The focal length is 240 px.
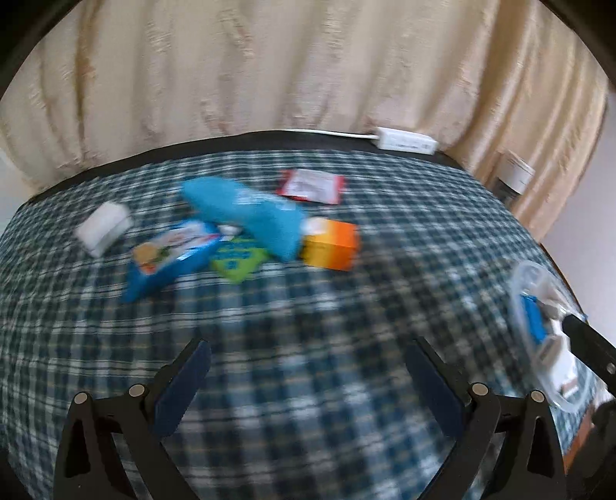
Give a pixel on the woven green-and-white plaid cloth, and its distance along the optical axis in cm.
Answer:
(308, 308), 18.6 cm

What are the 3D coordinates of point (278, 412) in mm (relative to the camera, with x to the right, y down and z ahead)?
(-20, 91, 132)

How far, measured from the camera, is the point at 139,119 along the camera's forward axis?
0.892 feet

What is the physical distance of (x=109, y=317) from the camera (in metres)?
0.15

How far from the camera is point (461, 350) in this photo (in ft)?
0.58

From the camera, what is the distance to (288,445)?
11.8 cm

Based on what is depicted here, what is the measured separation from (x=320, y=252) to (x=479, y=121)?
2.020 feet

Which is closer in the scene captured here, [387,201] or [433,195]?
[387,201]

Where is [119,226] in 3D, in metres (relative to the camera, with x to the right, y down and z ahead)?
(-0.210, -0.049, 0.197)

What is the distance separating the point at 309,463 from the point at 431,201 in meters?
0.38

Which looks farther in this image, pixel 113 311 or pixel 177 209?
pixel 177 209

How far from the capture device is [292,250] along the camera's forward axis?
7.48 inches

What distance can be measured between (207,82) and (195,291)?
14.21 inches

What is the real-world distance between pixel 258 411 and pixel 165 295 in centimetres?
12.0

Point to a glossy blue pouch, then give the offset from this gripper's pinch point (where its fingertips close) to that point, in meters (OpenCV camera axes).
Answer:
(246, 212), offset (-0.049, -0.080, 0.046)

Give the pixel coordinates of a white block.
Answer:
[104, 227]

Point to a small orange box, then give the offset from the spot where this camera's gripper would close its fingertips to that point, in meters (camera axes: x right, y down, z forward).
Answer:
(331,246), offset (0.018, -0.054, 0.063)

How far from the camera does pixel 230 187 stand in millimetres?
174

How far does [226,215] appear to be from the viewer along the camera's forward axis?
179 millimetres

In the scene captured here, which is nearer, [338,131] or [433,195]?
[433,195]

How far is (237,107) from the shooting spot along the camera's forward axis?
34.1cm
